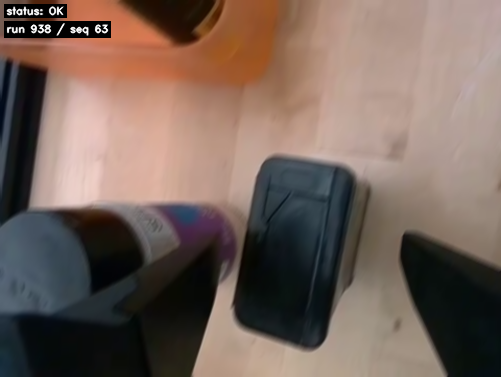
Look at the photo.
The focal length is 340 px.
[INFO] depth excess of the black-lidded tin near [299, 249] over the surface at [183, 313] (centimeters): 2
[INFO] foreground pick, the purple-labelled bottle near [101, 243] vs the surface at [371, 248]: purple-labelled bottle near [101, 243]
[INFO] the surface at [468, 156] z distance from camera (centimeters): 15
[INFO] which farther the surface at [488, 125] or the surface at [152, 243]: surface at [488, 125]
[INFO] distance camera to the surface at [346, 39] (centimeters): 18
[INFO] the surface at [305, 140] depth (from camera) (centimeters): 18
